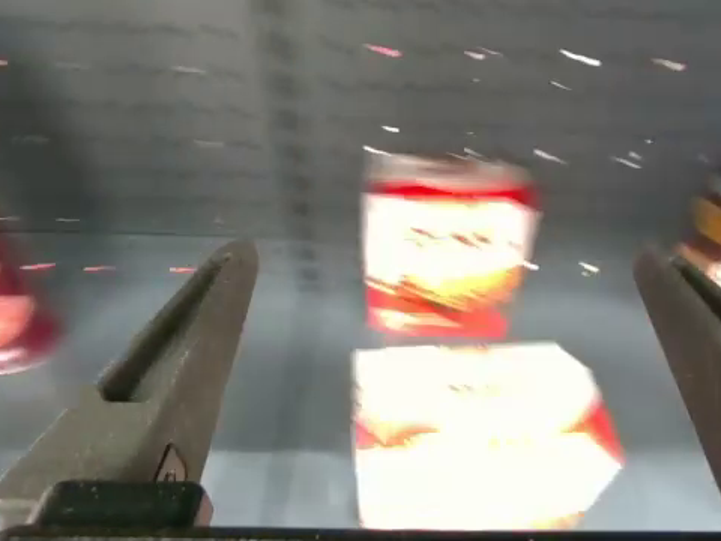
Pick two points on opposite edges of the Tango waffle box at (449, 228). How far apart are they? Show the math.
Physical size ≈ 14.1 cm
Endpoints: (446, 335), (452, 161)
Size in the image = √((452 − 446)² + (335 − 161)²) = 174 px
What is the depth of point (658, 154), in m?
0.36
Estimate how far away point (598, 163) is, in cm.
36.7
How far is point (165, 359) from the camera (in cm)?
8.4
